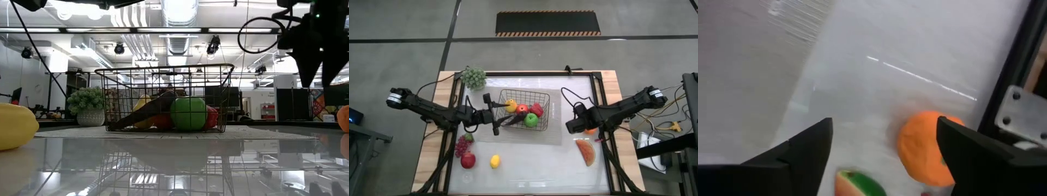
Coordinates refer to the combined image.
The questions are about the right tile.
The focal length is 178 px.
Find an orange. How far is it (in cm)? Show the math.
Position in the image: (927, 147)
Endpoints: (919, 113), (928, 184)
Apparent span = sqrt((928 - 919)^2 + (184 - 113)^2) = 72 px
True span: about 6.7 cm
Depth = focal length * true span / apparent span = 178 * 6.7 / 72 = 16.6 cm
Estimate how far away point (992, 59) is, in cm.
20.4
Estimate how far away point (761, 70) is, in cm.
19.1
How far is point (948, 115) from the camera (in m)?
0.200
